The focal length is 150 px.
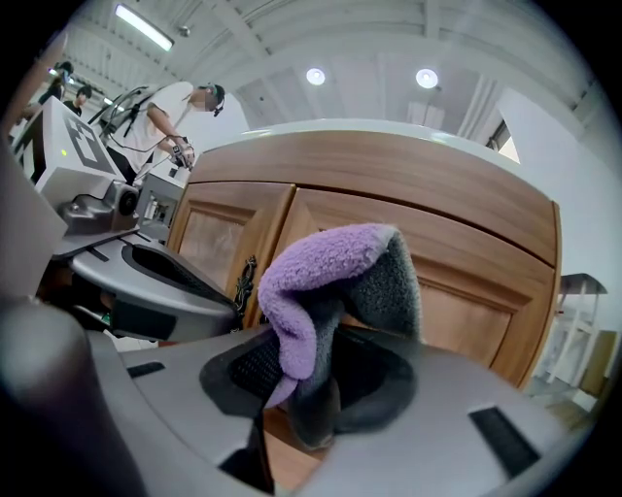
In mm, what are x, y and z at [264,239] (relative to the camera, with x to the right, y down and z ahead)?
(-44, -12, 135)

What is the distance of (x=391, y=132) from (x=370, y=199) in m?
0.078

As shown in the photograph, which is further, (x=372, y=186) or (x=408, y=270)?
(x=372, y=186)

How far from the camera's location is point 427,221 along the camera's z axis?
88mm

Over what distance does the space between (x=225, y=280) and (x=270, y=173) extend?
133 mm

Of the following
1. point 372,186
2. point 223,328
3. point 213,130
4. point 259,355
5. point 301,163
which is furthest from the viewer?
point 213,130

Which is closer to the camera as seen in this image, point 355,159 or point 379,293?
point 379,293

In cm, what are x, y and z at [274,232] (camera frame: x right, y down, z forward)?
(-3.4, -1.8, 13.2)

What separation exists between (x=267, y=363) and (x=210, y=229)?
7.69 inches

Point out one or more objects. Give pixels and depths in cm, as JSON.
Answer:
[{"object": "cloth", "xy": [326, 263], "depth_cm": 5.5}]

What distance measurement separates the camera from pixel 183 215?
0.224m

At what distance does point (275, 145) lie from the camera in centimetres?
15.3

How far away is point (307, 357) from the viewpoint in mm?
69

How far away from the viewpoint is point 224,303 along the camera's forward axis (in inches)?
3.52

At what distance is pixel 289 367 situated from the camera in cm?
6.9

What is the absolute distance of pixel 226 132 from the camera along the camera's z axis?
2622 mm

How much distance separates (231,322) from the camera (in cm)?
8.7

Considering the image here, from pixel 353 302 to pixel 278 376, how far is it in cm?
6.8
